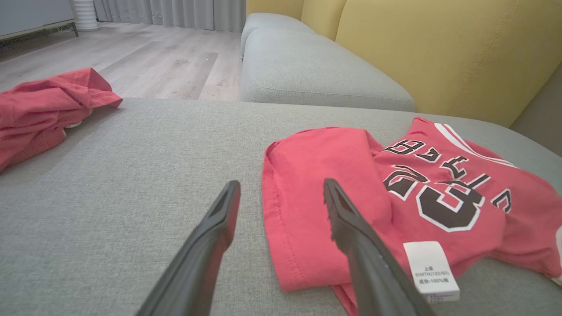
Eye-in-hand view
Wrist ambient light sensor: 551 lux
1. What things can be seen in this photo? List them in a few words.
Red clothes, a grey and yellow sofa, a white tag, gripper fingers, a floor, a curtain
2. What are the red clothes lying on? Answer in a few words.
On the grey sofa seat
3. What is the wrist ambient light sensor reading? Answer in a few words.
551 lux
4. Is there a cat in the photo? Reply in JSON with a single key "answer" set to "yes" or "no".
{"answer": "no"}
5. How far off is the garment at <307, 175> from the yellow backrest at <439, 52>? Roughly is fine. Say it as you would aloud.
Seventy-five centimetres.
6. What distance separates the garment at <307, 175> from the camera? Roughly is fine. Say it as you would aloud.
Twenty-two centimetres.
